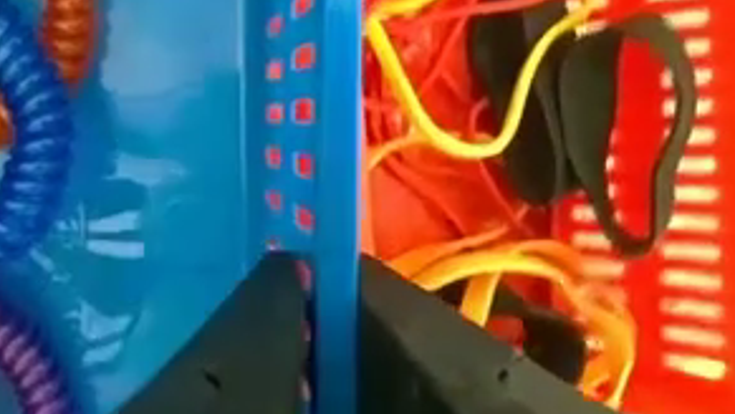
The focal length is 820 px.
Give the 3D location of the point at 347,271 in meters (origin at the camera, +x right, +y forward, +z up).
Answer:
(-0.002, 0.090, -0.007)

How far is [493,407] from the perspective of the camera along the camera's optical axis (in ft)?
0.23

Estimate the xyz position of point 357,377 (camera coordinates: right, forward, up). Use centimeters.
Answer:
(-0.1, 9.3, -1.9)

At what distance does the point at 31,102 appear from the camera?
14.4 cm

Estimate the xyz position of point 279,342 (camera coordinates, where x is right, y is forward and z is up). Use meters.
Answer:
(-0.009, 0.079, -0.013)

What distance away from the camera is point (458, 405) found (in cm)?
6.9

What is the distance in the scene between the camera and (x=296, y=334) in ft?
0.27

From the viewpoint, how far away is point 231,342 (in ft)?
0.26

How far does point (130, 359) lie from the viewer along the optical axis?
0.540ft

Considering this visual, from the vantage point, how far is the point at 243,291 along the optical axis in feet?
0.30

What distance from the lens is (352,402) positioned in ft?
0.30

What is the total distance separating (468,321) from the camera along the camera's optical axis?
0.283 feet
